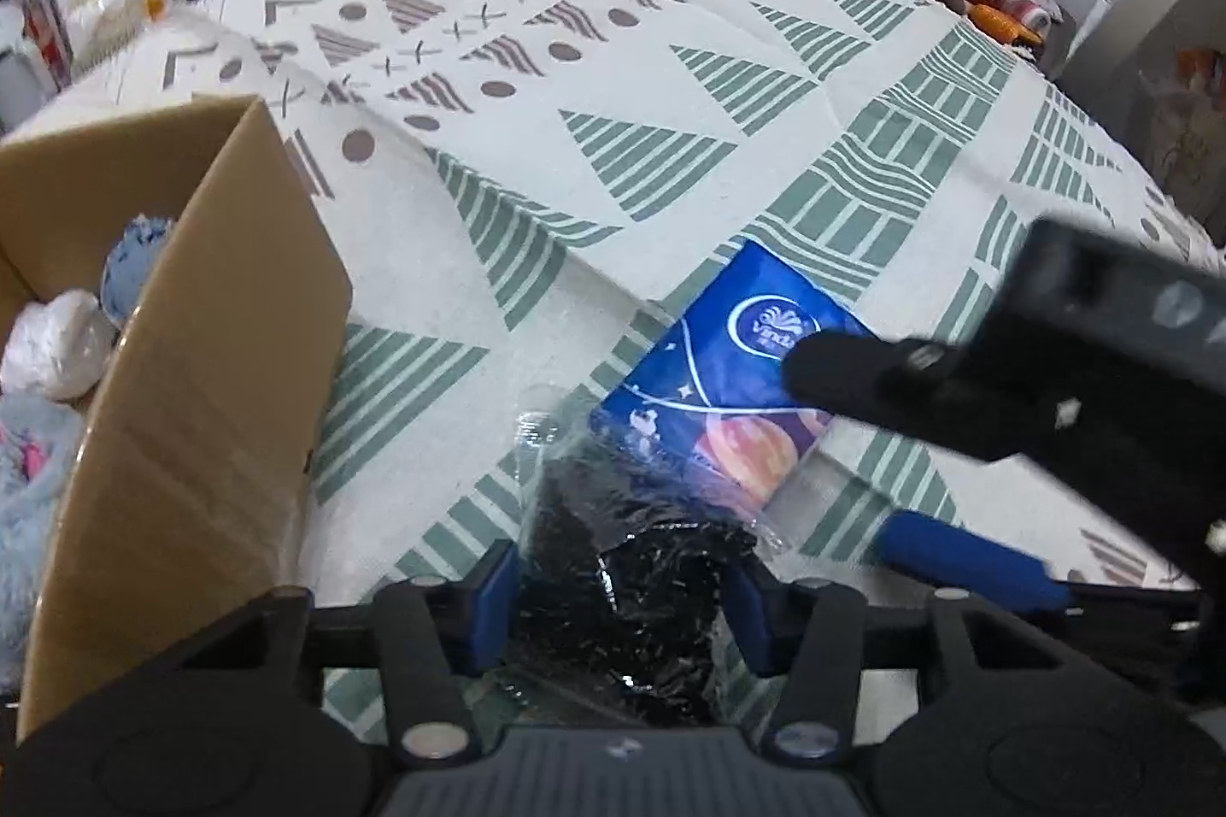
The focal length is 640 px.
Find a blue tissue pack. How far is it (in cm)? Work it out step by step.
Position in the image: (703, 408)
Endpoints: (669, 328), (812, 443)
Size in pixels = sqrt((812 - 669)**2 + (443 - 328)**2) = 184 px
Physical size ~ 5.0 cm
Depth = focal length * physical size / size in pixels = 640 * 5.0 / 184 = 17.4 cm
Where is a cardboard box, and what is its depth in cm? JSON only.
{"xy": [181, 509], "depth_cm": 9.8}
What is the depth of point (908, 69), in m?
0.319
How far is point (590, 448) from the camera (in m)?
0.156
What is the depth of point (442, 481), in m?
0.177
